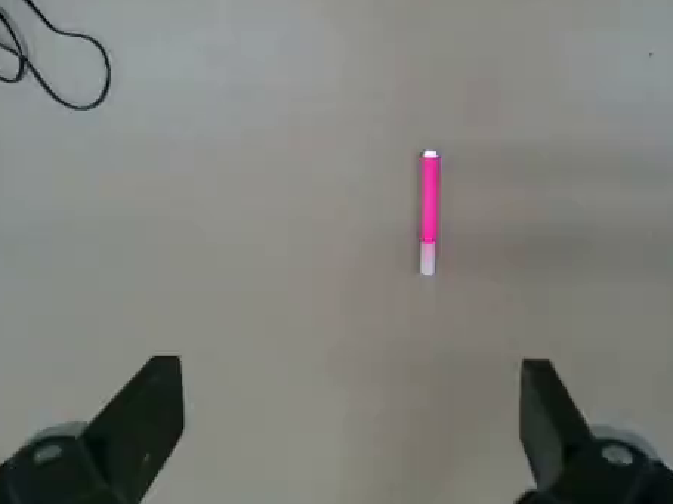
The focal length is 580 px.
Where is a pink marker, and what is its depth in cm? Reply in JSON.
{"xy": [431, 164], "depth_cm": 60.0}
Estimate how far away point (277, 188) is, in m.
0.61
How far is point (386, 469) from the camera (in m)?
0.65
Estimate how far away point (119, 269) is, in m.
0.61
